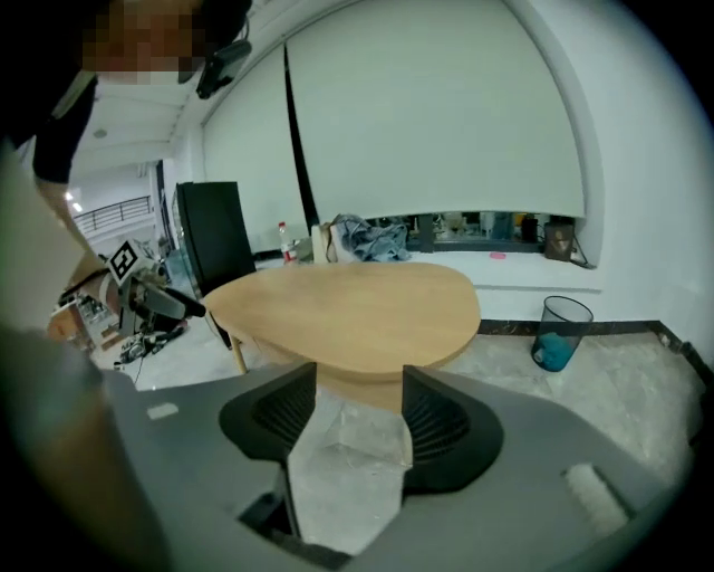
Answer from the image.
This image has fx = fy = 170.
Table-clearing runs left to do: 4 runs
1. I need to know which of the spot seen at x=379, y=385 and the spot at x=321, y=154 is farther from the camera.
the spot at x=321, y=154
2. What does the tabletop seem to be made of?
Light-coloured wood
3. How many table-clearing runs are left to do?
4 runs
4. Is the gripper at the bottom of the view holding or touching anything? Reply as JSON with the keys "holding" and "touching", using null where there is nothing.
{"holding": null, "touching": null}
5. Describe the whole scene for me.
A wide fisheye view shows an indoor room with a rounded table in the middle and large pale blinds covering the windows behind it. Clothing lies by the windowsill, a mesh bin stands on the floor to the right, and a tall dark panel stands to the left. A person leans in from the left beside another gripper-like device with a black and white square marker on it.
